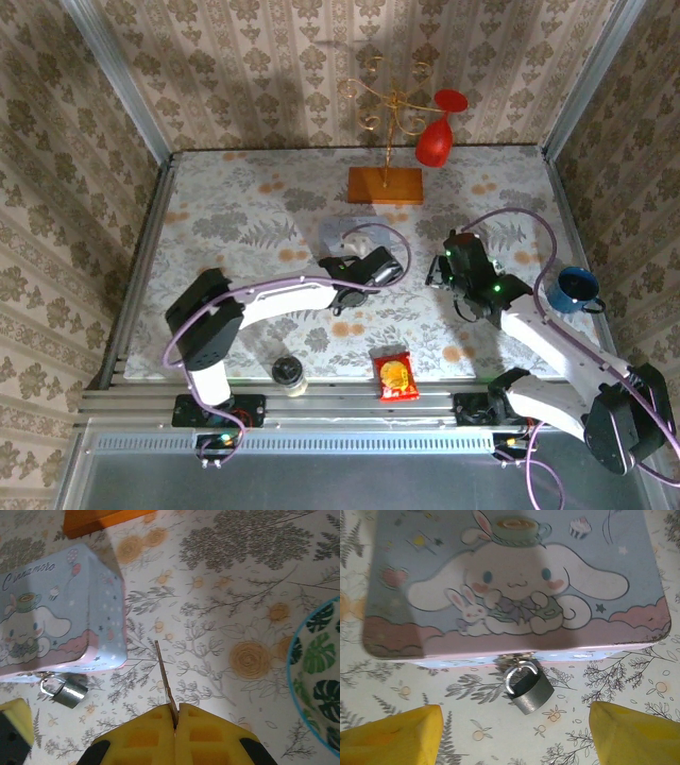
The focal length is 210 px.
Depth of point [298, 524] from the viewer?
Options: 22 cm | 6 cm | 15 cm | 9 cm

22 cm

Depth of point [167, 554] from the viewer?
Options: 13 cm | 27 cm

27 cm

Depth of point [135, 648] from the viewer?
Options: 7 cm | 14 cm | 25 cm

25 cm

